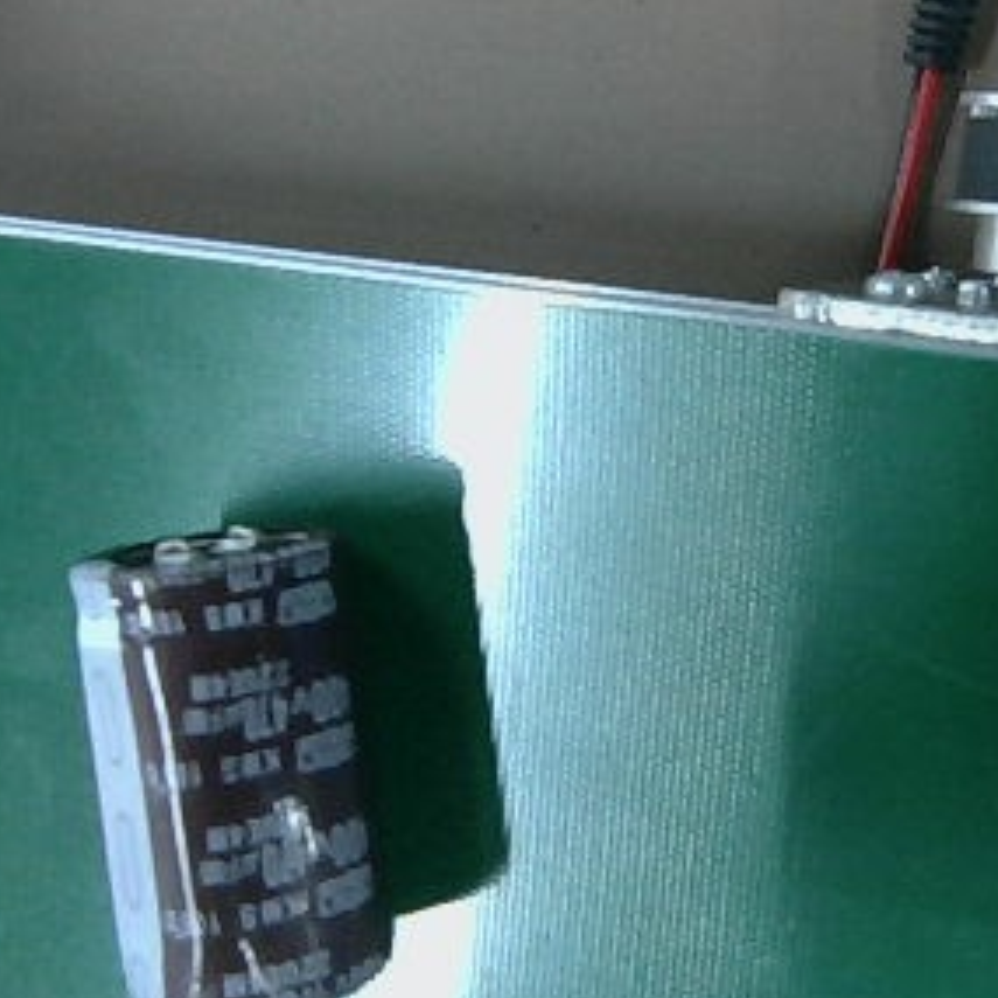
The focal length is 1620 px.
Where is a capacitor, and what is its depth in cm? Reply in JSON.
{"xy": [246, 908], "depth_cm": 18.6}
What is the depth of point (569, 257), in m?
0.255
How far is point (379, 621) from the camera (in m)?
0.198
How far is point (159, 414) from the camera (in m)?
0.206
